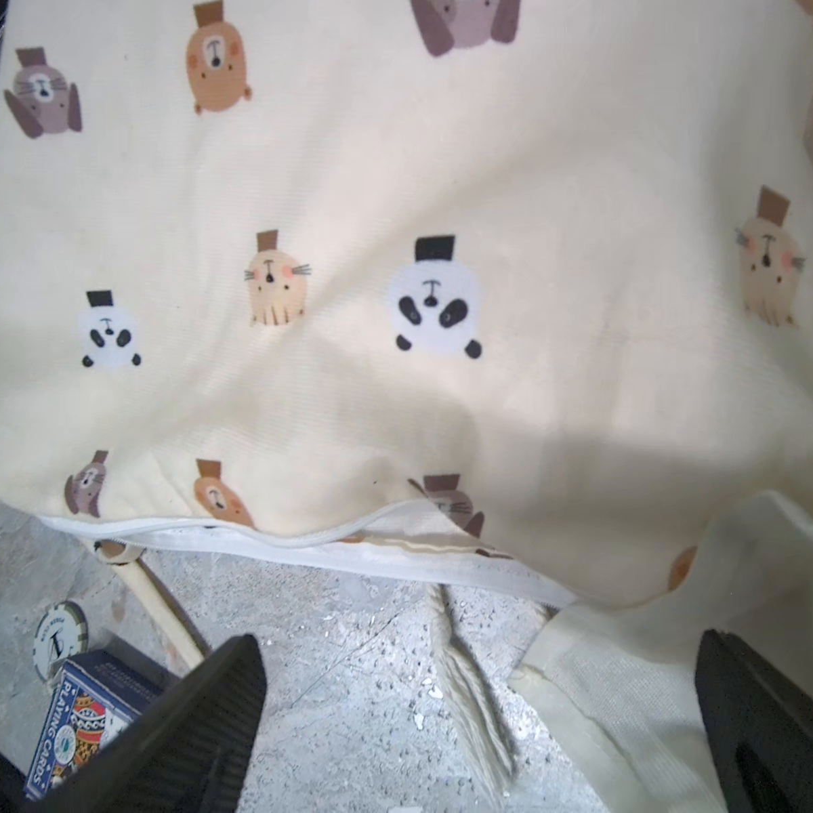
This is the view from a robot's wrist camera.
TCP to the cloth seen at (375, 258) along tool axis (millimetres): 84
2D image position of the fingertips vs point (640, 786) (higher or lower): higher
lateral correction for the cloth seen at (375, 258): left
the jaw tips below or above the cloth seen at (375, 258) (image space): below
